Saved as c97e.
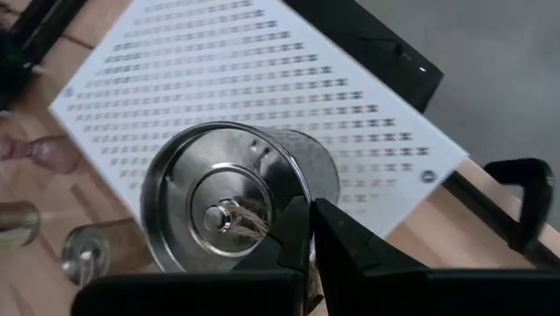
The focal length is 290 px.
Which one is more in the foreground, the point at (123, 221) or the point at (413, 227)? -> I'd say the point at (413, 227).
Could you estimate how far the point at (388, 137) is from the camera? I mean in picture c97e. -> Its depth is about 21.1 cm.
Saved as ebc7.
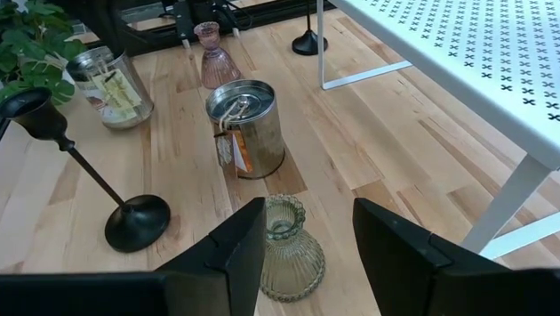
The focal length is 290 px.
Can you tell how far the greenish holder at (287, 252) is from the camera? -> 23.1 cm or so.
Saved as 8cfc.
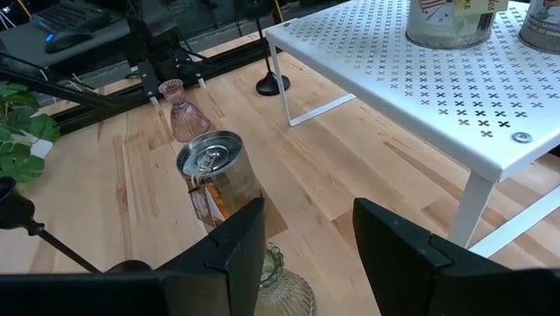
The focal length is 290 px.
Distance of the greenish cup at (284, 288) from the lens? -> It's roughly 23.4 cm from the lens.
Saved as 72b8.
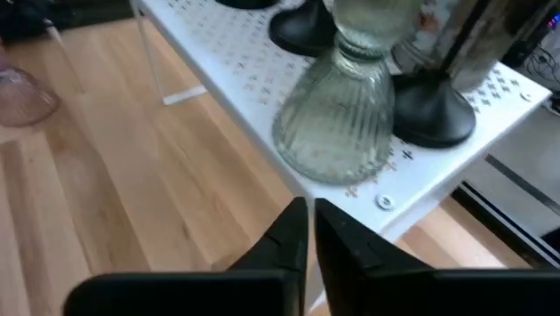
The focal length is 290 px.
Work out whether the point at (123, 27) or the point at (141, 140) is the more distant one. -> The point at (123, 27).
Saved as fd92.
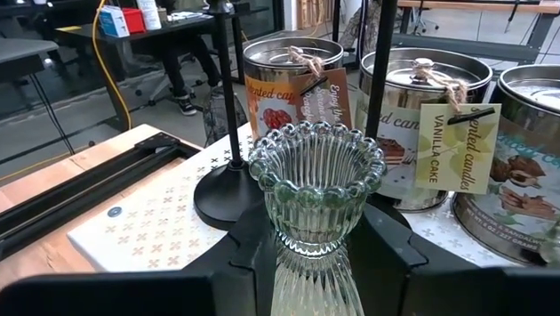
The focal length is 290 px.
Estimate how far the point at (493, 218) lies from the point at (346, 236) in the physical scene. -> The distance is about 12.2 cm.
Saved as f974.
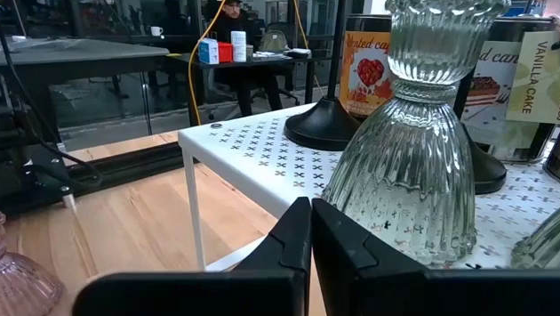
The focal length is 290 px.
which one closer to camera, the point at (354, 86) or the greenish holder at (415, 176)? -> I'd say the greenish holder at (415, 176).
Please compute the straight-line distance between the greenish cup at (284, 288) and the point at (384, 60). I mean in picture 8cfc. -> Close to 22.3 cm.
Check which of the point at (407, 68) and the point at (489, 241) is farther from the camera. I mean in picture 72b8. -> Farther: the point at (489, 241)
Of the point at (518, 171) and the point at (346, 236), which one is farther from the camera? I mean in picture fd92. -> The point at (518, 171), by depth.
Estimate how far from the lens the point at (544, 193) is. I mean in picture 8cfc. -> The point at (544, 193) sits about 30.5 cm away.
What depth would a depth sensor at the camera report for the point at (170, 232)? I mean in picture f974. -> 35.7 cm or so.
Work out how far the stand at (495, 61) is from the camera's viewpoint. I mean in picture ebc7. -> About 20.0 cm.
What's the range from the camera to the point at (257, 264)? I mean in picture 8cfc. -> It's 8.8 cm away.
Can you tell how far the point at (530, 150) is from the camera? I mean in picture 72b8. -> Roughly 169.1 cm.
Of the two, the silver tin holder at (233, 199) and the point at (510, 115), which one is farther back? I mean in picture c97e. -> The point at (510, 115) sits farther back.
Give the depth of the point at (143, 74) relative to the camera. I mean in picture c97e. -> Roughly 27.8 cm from the viewpoint.
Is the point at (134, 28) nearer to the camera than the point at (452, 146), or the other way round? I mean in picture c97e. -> Pretty sure it's the point at (452, 146).
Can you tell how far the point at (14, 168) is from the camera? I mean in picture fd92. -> Estimated at 216.6 cm.
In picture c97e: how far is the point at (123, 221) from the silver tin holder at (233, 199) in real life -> approx 35.3 cm
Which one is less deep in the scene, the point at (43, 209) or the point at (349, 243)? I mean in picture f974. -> The point at (349, 243) is nearer.
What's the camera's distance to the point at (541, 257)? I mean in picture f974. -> Roughly 10.0 cm from the viewpoint.
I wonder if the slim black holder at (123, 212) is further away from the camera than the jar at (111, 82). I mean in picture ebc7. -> no
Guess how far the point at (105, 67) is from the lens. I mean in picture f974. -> 78.9 cm from the camera.
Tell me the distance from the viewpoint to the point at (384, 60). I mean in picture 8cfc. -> The camera is 26.8 cm from the point at (384, 60).
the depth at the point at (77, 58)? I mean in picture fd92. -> Estimated at 301.0 cm.
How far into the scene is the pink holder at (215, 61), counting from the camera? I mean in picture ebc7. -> Its depth is about 48.0 cm.
